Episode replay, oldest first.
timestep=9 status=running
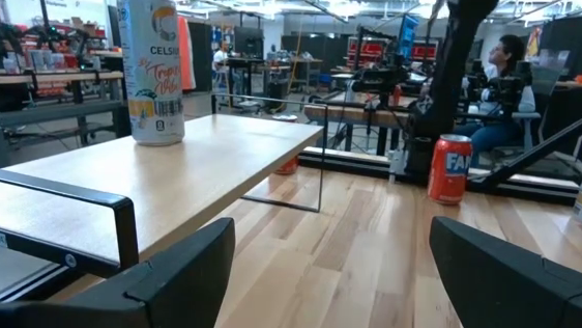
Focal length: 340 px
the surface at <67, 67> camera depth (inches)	119.9
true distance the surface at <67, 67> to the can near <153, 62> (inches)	131.6
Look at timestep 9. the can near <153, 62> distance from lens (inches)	13.5
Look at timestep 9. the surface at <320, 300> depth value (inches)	14.2
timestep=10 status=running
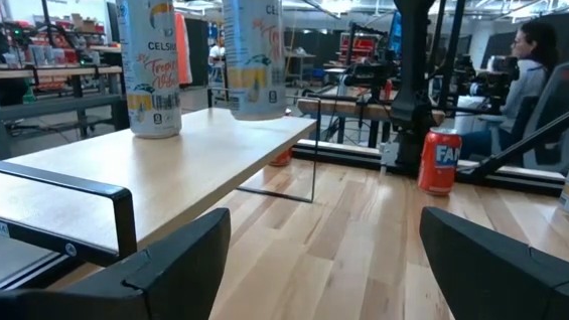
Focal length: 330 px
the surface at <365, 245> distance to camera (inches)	17.6
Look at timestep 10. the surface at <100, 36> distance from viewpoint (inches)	164.9
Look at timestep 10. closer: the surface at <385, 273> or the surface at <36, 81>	surface at <385, 273>
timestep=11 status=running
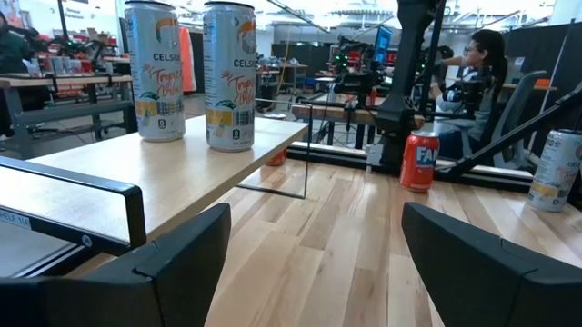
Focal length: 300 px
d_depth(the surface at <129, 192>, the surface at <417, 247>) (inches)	2.3
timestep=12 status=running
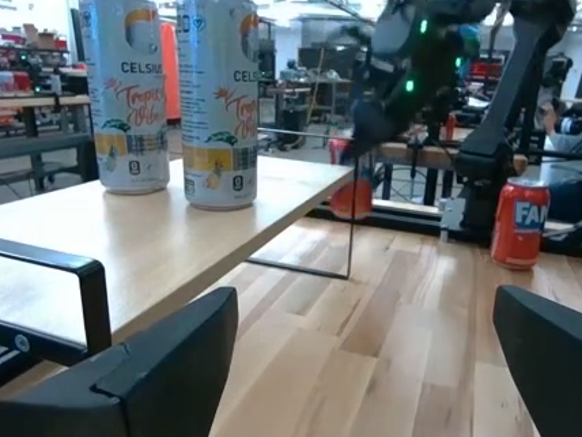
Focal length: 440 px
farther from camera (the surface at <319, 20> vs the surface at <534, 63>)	surface at <319, 20>
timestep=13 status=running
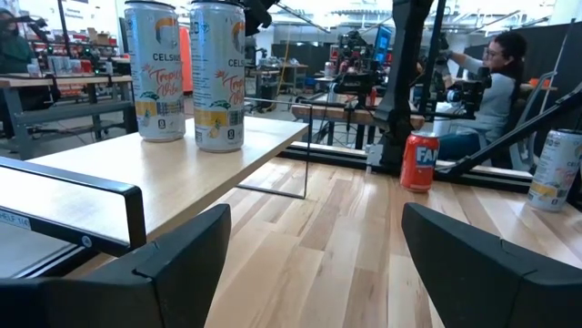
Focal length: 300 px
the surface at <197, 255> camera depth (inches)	3.1
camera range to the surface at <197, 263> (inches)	3.1
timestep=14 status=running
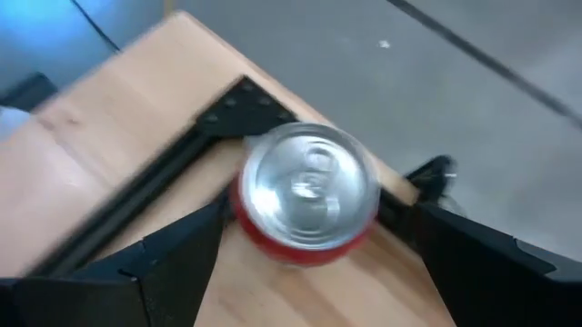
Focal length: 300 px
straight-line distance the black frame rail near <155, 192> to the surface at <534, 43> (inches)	76.8
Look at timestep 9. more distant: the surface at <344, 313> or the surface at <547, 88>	surface at <547, 88>
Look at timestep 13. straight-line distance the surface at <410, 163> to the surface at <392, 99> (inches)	6.1
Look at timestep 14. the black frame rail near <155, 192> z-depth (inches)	8.5
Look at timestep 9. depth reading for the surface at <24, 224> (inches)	8.0
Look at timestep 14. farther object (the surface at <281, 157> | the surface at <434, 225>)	surface at <281, 157>
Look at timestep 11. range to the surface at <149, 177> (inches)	10.2
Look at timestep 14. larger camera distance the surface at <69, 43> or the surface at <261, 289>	surface at <69, 43>
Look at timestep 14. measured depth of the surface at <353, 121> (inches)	49.6
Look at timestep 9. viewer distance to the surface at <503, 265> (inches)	2.8
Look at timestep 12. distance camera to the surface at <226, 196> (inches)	13.6
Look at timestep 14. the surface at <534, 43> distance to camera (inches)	58.5
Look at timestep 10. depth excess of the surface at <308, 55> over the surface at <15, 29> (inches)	46.7
